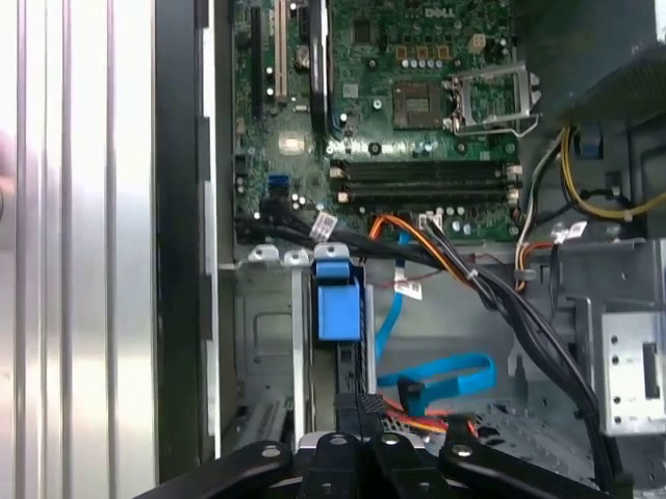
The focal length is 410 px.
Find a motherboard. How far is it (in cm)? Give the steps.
Pixel: (350, 134)
Edges: (235, 121), (491, 121)
Span in the image = 491 − 235 = 256 px
Actual span ≈ 21.4 cm
Distance = focal length × actual span / span in the image = 410 × 21.4 / 256 = 34.3 cm
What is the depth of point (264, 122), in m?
0.352
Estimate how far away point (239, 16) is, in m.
0.354
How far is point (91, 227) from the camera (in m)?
0.365
